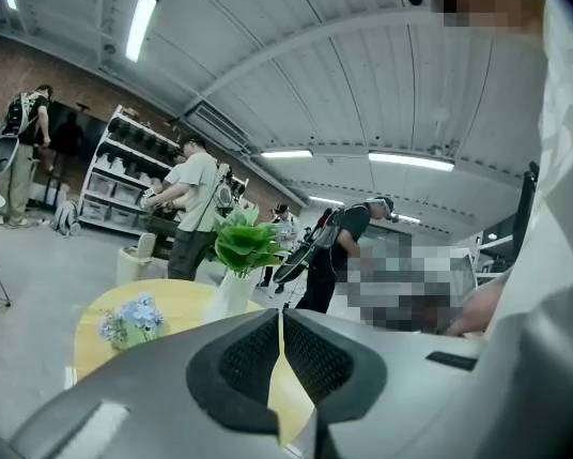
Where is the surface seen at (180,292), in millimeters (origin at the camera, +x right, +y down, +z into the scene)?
(-365, 219, 473)

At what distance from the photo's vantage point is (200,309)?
440 millimetres

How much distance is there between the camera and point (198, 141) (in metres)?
1.21

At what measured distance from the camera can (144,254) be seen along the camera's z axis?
3.604 ft

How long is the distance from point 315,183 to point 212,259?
12.083 ft

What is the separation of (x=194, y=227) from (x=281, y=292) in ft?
7.06

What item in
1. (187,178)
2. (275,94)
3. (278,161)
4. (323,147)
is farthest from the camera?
(278,161)

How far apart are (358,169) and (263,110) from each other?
7.384 ft

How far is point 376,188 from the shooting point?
3.73m

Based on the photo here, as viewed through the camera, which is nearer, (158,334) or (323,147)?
(158,334)

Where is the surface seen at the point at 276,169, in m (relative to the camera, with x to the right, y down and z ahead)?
(-0.303, -1.859, 4.832)

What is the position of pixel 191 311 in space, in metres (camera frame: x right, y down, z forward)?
(-0.281, 0.249, 0.409)

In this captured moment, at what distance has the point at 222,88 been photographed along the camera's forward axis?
2.01 m

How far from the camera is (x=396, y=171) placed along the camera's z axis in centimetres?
272.0

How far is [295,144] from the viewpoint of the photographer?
323.5cm

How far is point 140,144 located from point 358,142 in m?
3.62

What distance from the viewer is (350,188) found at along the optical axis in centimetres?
439.0

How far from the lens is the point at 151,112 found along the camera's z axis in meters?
2.04

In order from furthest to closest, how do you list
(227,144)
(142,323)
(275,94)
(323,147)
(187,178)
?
(227,144), (323,147), (275,94), (187,178), (142,323)

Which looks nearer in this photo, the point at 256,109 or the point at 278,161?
the point at 256,109

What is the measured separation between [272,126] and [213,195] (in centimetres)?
239.9

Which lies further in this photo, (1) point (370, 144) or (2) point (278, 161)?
(2) point (278, 161)

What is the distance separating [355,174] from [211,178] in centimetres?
335.9
